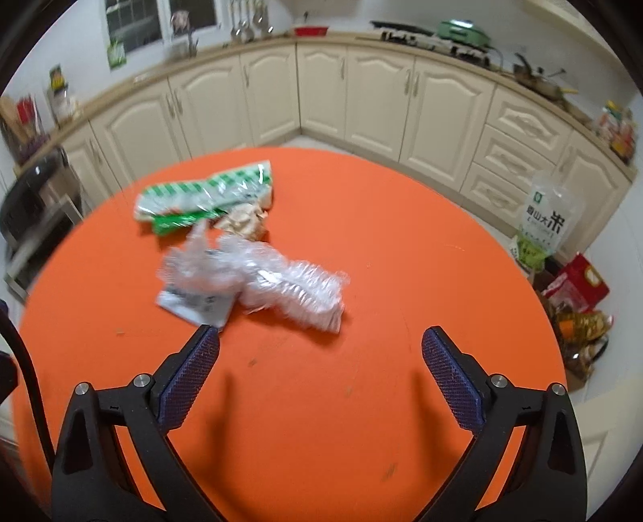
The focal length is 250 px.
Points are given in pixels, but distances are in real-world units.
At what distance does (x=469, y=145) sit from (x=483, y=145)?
0.269ft

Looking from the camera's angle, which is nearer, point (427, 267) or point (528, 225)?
point (427, 267)

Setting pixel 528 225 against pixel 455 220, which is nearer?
pixel 455 220

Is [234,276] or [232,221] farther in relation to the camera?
[232,221]

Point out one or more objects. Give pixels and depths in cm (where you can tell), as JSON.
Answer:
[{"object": "wrapper", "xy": [205, 195], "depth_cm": 20.9}, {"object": "rice bag", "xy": [547, 221]}]

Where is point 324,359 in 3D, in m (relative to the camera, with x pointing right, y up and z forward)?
(0.003, -0.057, 0.137)

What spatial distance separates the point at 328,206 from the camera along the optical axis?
21.5 centimetres

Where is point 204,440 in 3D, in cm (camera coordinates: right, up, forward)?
(-6.5, -10.3, 10.3)

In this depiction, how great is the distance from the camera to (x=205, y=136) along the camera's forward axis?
1.214 metres

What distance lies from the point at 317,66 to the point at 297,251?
1.639m

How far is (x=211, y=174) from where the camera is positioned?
25.6cm

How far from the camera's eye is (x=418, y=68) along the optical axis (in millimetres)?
894

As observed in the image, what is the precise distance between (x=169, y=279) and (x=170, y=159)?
1.343 m

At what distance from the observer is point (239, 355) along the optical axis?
13.7 centimetres

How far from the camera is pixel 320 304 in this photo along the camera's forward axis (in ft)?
0.440

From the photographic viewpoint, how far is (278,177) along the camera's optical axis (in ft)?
0.802

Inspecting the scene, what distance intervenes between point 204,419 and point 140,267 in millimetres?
142

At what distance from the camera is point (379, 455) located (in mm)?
100
